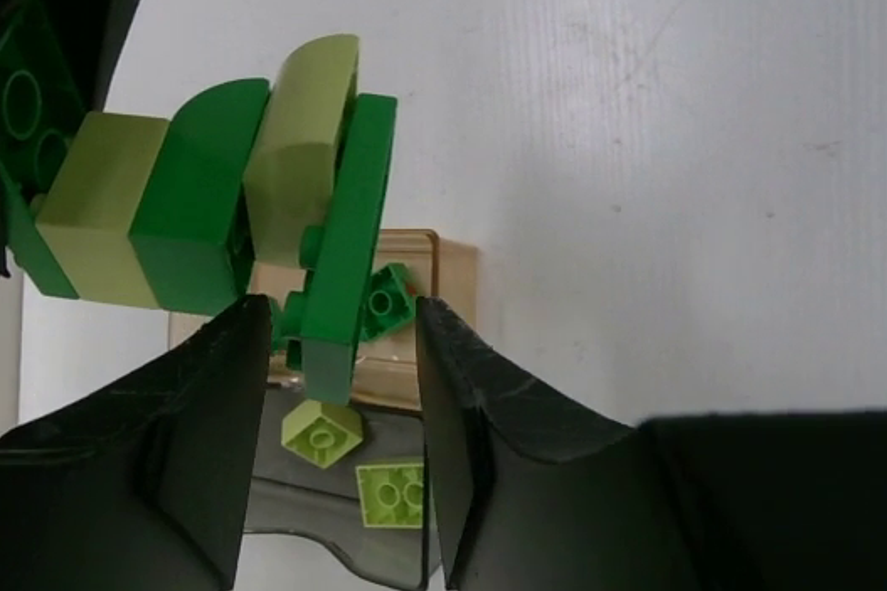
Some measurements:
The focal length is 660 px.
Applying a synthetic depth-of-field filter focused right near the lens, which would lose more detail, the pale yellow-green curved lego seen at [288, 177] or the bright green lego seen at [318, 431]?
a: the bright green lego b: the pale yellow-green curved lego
a
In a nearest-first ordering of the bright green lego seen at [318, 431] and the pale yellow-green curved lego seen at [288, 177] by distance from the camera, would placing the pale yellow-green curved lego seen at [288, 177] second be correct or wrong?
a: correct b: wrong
b
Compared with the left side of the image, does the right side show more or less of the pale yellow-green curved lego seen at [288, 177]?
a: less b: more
a
